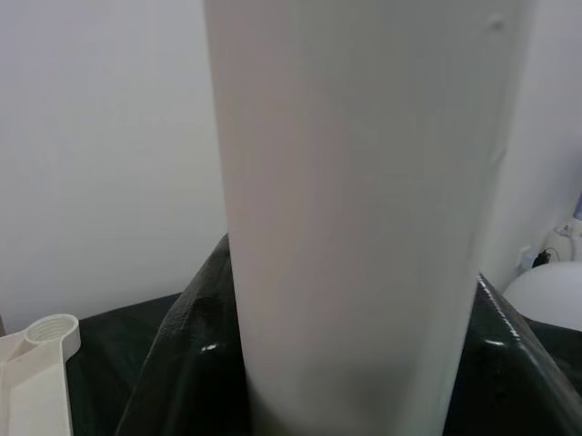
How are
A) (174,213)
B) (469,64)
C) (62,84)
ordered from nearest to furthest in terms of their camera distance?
1. (469,64)
2. (62,84)
3. (174,213)

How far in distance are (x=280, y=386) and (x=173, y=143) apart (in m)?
0.551

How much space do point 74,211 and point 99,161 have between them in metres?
0.078

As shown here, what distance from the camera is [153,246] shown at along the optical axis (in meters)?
0.587

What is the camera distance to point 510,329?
0.062 m

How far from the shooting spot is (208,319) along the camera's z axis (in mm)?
60

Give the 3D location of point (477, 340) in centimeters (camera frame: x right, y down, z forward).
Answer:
(3.1, 2.1, 6.2)

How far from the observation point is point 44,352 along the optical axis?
1.395 ft

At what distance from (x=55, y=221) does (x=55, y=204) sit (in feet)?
0.076

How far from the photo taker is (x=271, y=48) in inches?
1.99

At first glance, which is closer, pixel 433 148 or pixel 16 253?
pixel 433 148

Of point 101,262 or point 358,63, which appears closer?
point 358,63

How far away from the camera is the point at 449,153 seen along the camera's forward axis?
5.3cm

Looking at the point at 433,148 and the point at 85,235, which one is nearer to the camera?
the point at 433,148

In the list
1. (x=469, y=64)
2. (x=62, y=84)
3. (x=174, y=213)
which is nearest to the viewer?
(x=469, y=64)

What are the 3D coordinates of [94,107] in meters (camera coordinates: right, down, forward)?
(-0.266, -0.143, 0.484)

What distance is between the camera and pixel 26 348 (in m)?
0.429

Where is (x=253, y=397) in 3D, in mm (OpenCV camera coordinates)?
(-7, 30, 61)

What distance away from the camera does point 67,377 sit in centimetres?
42.8

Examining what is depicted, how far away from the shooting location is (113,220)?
1.774ft

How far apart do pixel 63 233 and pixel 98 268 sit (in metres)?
0.072

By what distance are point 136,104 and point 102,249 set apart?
218mm
